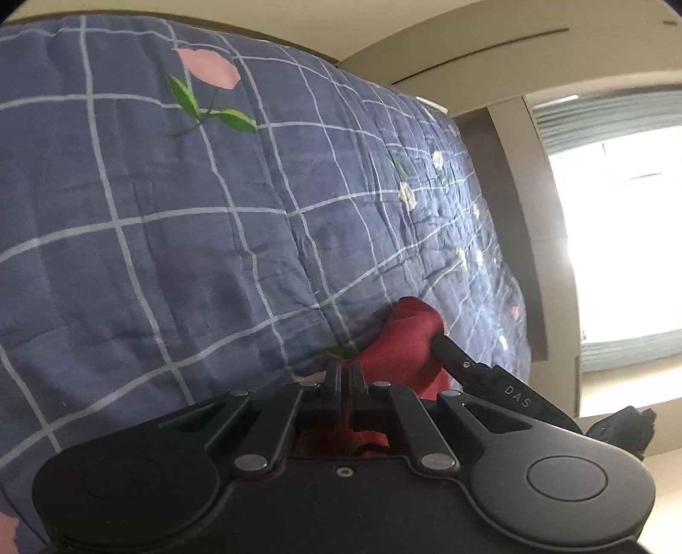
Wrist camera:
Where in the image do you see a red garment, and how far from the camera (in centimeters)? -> (401, 345), 21.0 cm
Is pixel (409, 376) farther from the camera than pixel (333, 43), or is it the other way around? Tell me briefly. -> Pixel (333, 43) is the more distant one.
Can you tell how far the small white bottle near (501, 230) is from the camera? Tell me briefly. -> I can't see the small white bottle here.
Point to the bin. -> I can't tell, because I don't see any bin.
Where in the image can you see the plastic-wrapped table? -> I can't find the plastic-wrapped table in this picture.
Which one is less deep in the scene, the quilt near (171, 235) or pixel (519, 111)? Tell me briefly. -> Pretty sure it's the quilt near (171, 235).
